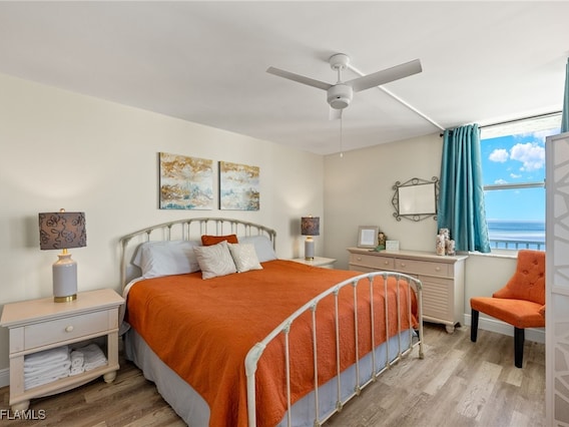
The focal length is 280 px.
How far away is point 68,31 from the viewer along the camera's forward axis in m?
1.80

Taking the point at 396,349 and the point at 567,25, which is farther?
the point at 396,349

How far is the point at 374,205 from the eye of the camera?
442 cm

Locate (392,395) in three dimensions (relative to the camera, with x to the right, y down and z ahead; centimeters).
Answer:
(82, 138, 207)

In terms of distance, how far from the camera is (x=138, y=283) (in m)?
2.66

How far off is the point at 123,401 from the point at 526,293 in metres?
3.83

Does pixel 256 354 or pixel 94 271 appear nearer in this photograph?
pixel 256 354

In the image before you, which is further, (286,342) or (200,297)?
(200,297)

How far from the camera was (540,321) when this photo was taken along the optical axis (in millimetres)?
2395

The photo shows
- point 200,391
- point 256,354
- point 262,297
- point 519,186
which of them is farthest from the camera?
point 519,186

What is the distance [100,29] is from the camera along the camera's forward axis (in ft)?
5.82

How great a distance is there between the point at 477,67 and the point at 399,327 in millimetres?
2176

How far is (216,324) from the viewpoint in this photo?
5.39 feet

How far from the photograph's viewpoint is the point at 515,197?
3.19 metres

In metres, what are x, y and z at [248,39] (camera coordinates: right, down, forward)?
(-0.23, -1.13, 1.82)

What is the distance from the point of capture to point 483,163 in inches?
135

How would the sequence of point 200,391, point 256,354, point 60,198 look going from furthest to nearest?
point 60,198
point 200,391
point 256,354

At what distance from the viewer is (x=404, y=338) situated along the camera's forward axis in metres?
2.51

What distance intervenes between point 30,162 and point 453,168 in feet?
14.5

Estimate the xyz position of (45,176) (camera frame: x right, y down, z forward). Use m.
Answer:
(-2.10, -0.32, 2.56)

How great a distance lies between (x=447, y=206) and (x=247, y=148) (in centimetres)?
283

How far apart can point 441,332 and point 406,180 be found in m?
2.06

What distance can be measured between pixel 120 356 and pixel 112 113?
2.41 metres
